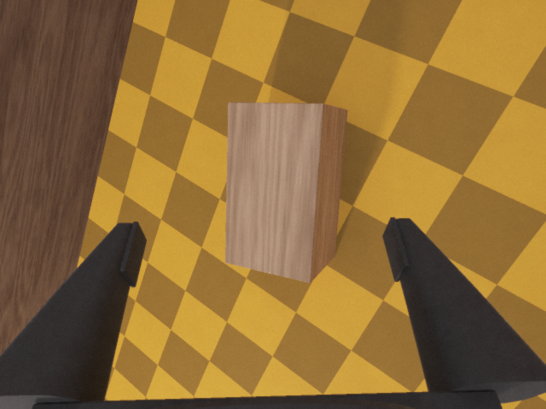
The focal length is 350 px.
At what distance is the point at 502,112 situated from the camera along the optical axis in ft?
0.571

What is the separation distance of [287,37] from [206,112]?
2.97 inches

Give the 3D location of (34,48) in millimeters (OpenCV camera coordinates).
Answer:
(-360, -236, 531)

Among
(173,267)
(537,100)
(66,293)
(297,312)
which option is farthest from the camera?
(173,267)

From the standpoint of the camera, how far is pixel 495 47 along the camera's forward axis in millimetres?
171

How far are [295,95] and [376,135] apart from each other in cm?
5.6

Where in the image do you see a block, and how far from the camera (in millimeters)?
[283,187], 182 millimeters

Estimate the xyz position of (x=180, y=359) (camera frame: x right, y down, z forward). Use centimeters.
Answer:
(-8.0, 13.3, 30.4)

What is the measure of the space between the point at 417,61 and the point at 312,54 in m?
0.059

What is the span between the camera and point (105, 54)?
63.4cm

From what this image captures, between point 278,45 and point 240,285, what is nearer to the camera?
point 278,45

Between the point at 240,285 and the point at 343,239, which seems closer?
the point at 343,239

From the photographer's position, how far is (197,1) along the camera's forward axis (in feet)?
0.778

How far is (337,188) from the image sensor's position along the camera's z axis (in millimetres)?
209

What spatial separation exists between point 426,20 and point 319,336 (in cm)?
20.0

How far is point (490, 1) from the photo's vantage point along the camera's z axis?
169 mm

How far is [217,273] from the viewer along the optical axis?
27.0cm

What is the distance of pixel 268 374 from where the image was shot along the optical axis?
0.265 m
